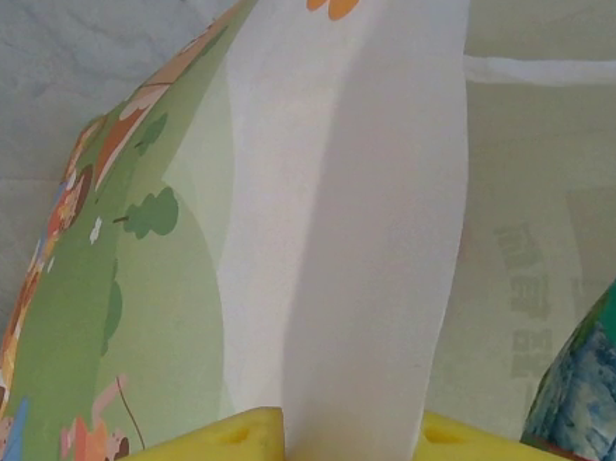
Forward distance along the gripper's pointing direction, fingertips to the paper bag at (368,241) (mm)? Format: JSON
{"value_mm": 9}
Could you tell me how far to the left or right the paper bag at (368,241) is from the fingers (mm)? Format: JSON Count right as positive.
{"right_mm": 5}
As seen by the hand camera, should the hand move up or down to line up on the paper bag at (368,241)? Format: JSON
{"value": "up"}
